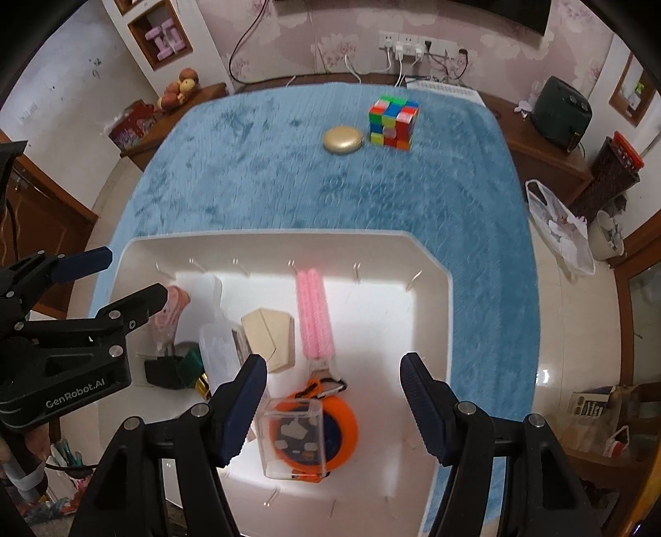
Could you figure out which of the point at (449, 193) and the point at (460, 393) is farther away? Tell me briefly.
The point at (449, 193), I'd say.
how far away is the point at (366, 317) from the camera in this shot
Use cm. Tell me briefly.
Somewhere near 24 cm.
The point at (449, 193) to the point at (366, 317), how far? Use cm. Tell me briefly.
~18 cm
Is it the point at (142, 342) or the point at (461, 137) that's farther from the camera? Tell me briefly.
That's the point at (461, 137).
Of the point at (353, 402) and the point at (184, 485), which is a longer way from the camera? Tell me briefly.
The point at (353, 402) is more distant.
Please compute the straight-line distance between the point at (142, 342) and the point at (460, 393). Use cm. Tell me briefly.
Around 35 cm.
